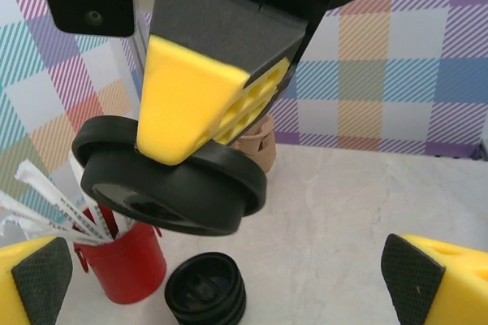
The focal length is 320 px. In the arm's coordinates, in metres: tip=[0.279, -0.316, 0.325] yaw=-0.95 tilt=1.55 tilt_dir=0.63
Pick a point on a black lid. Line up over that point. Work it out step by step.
Black lid: at (205, 293)
Spot straight below the gripper: below the picture
Error right in the picture: about -0.066 m
Error up in the picture: about 0.176 m
Picture right, in the arm's axes = (cos(yaw), sin(yaw)) = (cos(-0.95), sin(-0.95)) = (0.582, -0.813)
Picture up, in the arm's axes = (-sin(yaw), cos(yaw)) = (0.813, 0.582)
Move = error right * picture right + error up * picture up = -0.066 * (0.582, -0.813) + 0.176 * (0.813, 0.582) = (0.105, 0.156) m
Target = tip + move = (0.279, -0.316) + (0.105, 0.156) = (0.384, -0.160) m
Distance to move = sqrt(0.105^2 + 0.156^2) = 0.188 m
Lined up already (within 0.02 m)? 0.188 >= 0.02, so no
